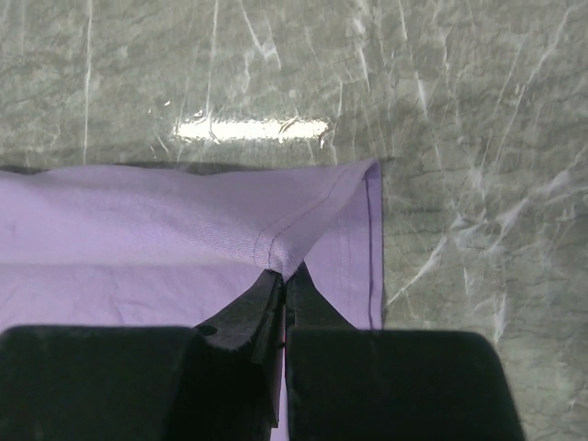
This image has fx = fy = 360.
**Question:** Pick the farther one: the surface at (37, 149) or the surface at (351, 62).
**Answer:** the surface at (37, 149)

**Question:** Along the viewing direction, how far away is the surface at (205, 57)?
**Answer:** ~9.6 inches

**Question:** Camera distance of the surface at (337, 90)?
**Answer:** ~8.5 inches

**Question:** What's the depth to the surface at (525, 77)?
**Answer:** ~7.1 inches

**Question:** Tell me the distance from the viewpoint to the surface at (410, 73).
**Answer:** ~7.8 inches

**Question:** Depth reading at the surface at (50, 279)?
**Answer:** ~13.3 inches

